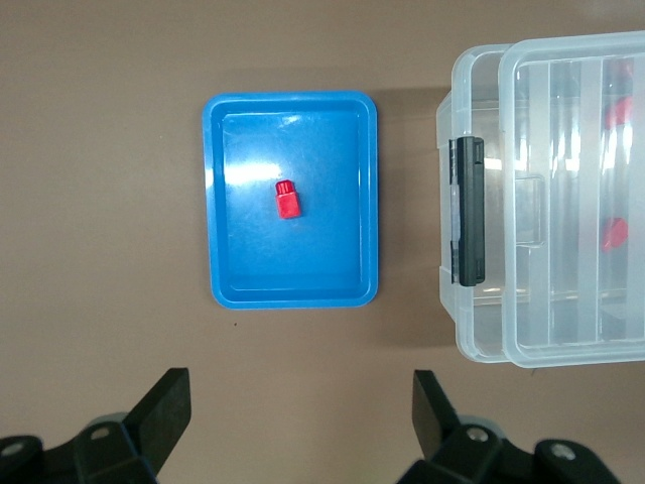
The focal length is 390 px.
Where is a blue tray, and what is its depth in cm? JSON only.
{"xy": [314, 259], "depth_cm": 64.2}
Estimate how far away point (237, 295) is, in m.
0.633
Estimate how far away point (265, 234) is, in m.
0.635
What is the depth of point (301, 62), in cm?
60.6
